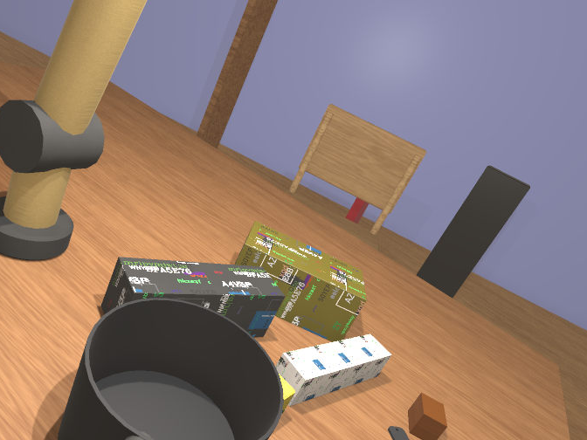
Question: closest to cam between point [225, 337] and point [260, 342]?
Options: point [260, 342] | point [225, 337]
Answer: point [225, 337]

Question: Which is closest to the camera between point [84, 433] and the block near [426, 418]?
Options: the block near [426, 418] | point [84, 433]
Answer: point [84, 433]

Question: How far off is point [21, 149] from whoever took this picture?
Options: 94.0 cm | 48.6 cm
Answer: 48.6 cm

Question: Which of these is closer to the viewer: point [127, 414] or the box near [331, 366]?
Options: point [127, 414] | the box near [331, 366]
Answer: point [127, 414]

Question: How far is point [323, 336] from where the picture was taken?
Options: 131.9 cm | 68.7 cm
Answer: 68.7 cm

